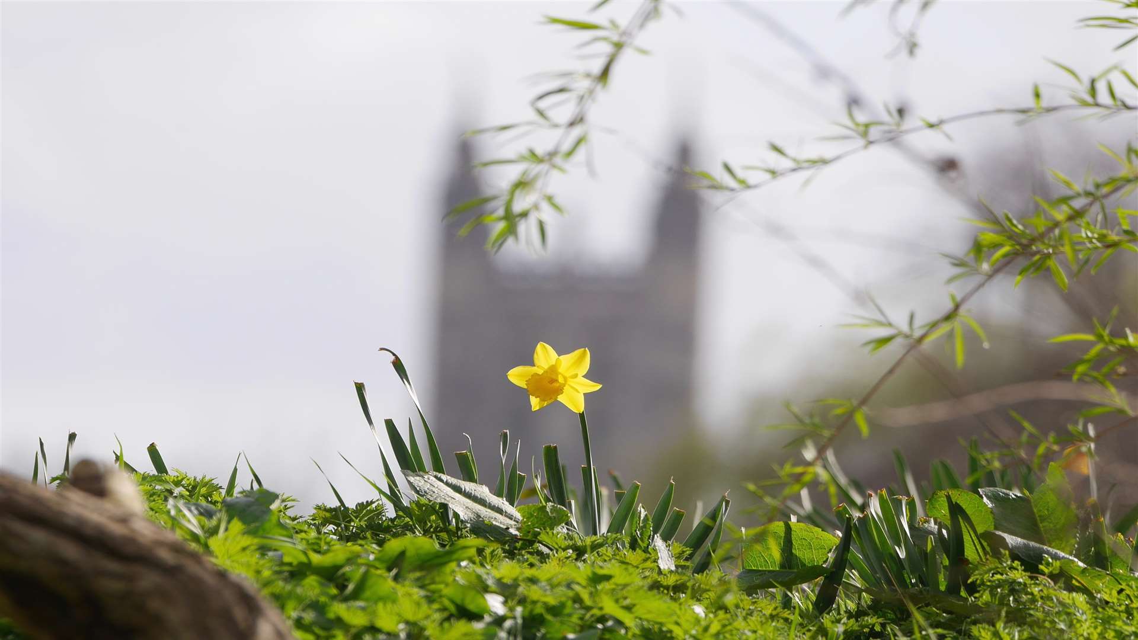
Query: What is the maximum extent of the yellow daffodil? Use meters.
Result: Best guess, 0.077 m.
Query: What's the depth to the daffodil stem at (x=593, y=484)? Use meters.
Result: 0.894 m, roughly.
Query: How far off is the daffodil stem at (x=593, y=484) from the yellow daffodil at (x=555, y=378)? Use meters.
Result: Approximately 0.093 m.
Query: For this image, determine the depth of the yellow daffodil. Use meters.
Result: The depth is 0.923 m.
